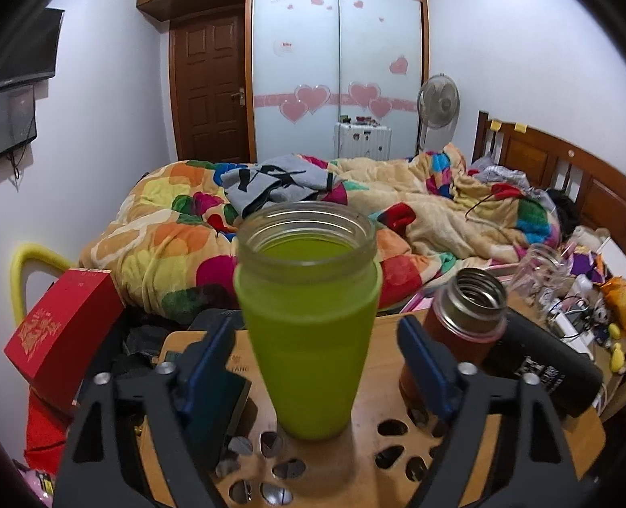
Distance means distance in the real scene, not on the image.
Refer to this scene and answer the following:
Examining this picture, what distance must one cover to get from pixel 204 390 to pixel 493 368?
11.29 inches

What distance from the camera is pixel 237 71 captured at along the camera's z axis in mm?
1940

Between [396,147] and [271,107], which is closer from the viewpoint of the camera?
[271,107]

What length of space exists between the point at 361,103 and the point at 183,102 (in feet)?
6.06

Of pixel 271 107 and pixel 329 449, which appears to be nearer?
pixel 329 449

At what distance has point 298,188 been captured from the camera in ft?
2.19

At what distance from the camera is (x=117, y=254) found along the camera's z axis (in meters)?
0.39

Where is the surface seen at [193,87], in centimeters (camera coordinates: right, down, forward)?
(-126.2, -175.5, 194.4)

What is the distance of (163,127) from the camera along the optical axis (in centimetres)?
202.2

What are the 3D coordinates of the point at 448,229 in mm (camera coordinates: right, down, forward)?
(341, -61, 553)

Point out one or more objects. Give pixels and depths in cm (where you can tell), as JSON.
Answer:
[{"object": "tall green cup", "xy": [307, 331], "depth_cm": 8.2}, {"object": "red box", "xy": [63, 334]}, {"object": "round wooden table", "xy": [379, 399], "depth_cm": 19.9}]

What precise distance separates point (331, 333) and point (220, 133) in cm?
277.6

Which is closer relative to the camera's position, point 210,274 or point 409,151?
point 210,274

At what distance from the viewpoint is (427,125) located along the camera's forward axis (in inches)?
58.35

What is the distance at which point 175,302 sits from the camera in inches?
15.97

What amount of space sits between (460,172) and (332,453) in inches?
36.99

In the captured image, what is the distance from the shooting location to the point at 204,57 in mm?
1763

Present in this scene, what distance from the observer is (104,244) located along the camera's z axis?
407 mm
